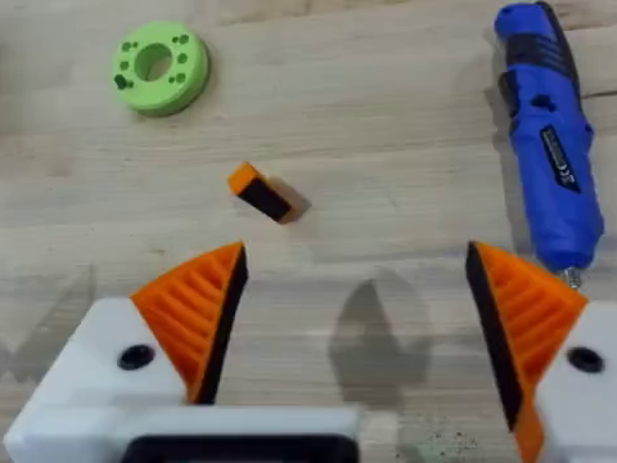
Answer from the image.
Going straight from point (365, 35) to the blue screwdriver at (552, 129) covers 7 in.
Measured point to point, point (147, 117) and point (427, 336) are 12 in apart.
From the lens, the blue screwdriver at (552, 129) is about 12 in away.
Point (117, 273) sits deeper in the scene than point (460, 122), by 2 in.
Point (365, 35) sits 16 in from the camera.
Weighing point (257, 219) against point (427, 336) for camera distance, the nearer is point (427, 336).
